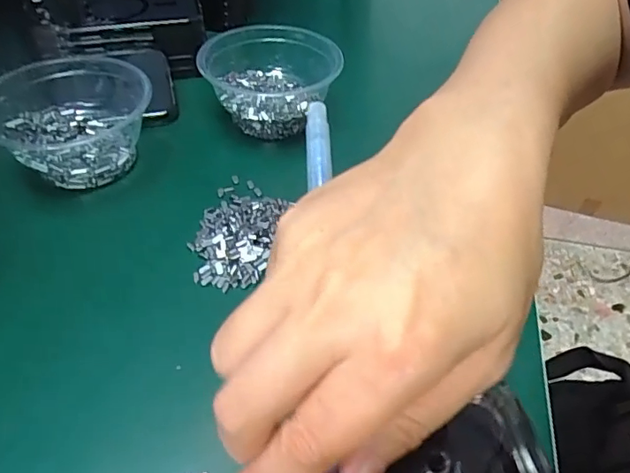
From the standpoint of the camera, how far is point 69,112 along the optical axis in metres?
0.406

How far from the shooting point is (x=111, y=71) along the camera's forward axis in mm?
403

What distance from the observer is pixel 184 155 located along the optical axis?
17.50 inches

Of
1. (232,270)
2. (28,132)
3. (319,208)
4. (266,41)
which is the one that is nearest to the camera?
(319,208)

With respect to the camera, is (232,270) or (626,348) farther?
(626,348)

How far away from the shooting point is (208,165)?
0.440m

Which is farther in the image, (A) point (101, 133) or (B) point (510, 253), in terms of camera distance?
(A) point (101, 133)

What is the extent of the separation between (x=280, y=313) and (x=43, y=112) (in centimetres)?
33.4

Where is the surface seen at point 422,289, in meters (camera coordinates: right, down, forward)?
(0.030, 0.015, 0.144)

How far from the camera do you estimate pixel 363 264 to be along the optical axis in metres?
0.150

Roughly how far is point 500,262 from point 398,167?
4.5 cm

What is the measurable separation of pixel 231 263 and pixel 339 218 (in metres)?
0.180

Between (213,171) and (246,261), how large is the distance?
0.134 meters

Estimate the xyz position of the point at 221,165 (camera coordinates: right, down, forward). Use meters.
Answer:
(-0.077, -0.058, 0.437)

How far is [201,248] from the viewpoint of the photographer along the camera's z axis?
343 millimetres

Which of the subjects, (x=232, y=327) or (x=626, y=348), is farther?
(x=626, y=348)

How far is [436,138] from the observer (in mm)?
181

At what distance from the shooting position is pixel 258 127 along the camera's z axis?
1.384ft

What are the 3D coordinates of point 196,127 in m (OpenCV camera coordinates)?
(-0.103, -0.095, 0.460)

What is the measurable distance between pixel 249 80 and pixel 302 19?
0.356 m

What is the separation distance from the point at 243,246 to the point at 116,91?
0.573ft

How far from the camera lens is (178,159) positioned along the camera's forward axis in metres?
0.438

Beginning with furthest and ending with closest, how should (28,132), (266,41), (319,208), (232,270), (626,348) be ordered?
(626,348), (266,41), (28,132), (232,270), (319,208)
